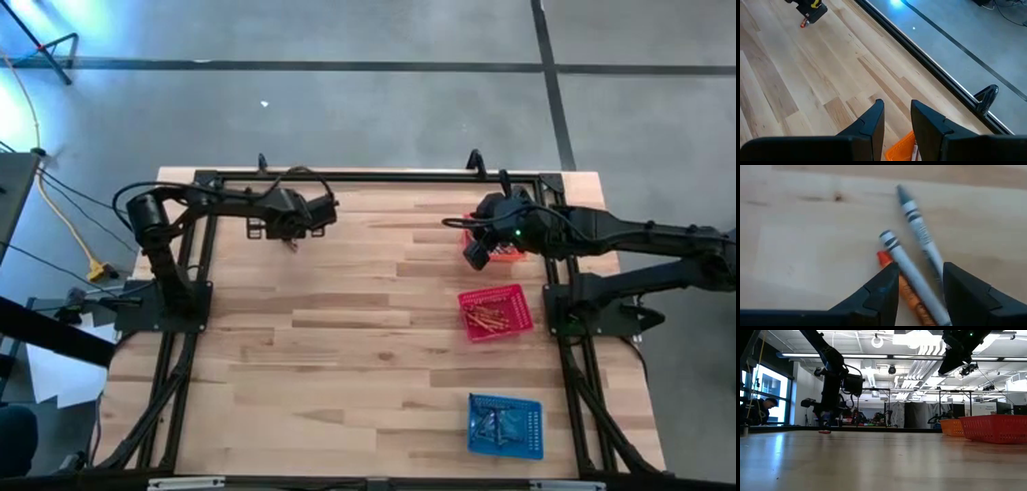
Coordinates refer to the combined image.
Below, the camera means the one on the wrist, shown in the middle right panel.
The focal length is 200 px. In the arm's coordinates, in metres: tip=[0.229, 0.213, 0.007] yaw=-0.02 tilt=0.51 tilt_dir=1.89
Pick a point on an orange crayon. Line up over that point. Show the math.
Orange crayon: at (913, 303)
Where the gripper would land: (925, 271)
Error right in the picture: about -0.008 m
Error up in the picture: about -0.019 m
Picture right, in the arm's axes = (cos(yaw), sin(yaw)) = (cos(-0.02), sin(-0.02)) = (1.000, -0.020)
Picture up, in the arm's axes = (-sin(yaw), cos(yaw)) = (0.020, 1.000)
Move = error right * picture right + error up * picture up = -0.008 * (1.000, -0.020) + (-0.019) * (0.020, 1.000) = (-0.008, -0.019) m
Target = tip + move = (0.229, 0.213) + (-0.008, -0.019) = (0.221, 0.194) m
Distance to move = sqrt((-0.008)^2 + (-0.019)^2) = 0.021 m
Lined up to begin with (within 0.02 m)? 0.021 >= 0.02, so no
